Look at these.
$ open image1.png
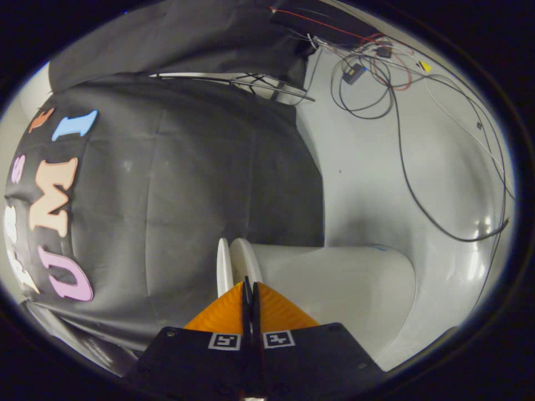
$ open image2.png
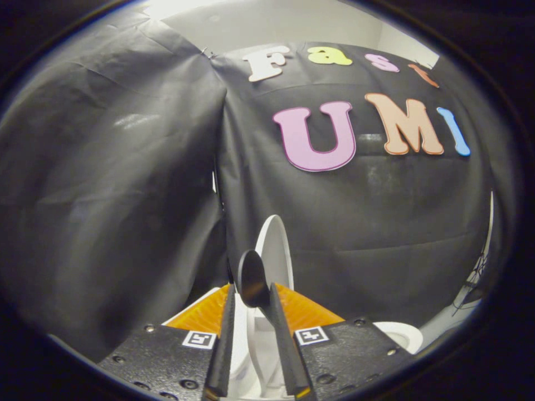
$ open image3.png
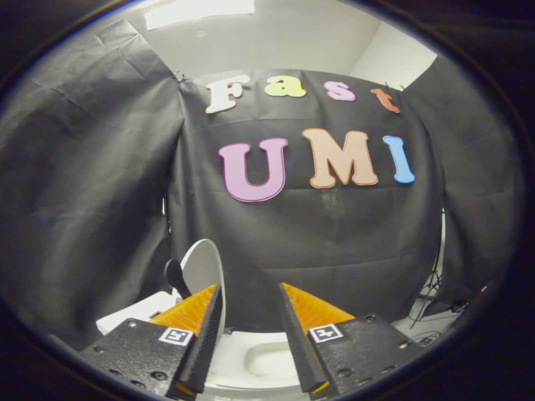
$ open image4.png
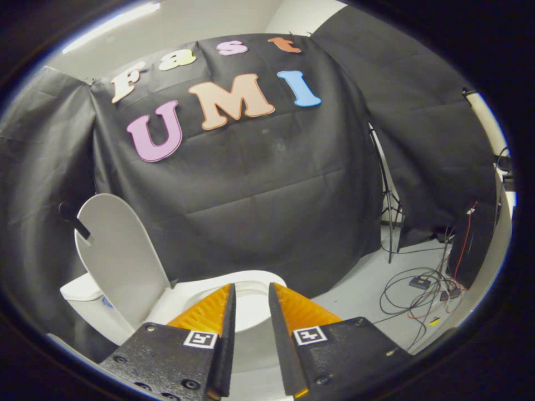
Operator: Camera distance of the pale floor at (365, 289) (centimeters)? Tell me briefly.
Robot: The pale floor at (365, 289) sits 58.8 cm from the camera.
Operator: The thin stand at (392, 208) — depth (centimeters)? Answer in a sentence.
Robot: From the lens, the thin stand at (392, 208) is about 85.2 cm away.
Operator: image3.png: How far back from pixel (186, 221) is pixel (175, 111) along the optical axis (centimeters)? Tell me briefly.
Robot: The range offset of pixel (175, 111) beyond pixel (186, 221) is 12.4 cm.
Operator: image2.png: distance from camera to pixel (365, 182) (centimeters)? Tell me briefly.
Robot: Pixel (365, 182) sits 52.4 cm from the camera.
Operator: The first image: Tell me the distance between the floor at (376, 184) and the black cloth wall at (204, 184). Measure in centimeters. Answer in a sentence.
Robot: The distance separating the floor at (376, 184) and the black cloth wall at (204, 184) is roughly 44.9 cm.
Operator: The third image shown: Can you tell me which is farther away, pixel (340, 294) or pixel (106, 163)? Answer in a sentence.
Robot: Of the pair pixel (340, 294) and pixel (106, 163), the one farther out is pixel (340, 294).
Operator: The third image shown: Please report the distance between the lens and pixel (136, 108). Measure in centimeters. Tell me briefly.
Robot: The distance from the camera to pixel (136, 108) is 53.4 cm.
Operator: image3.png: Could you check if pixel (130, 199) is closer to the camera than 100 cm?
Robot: Yes.
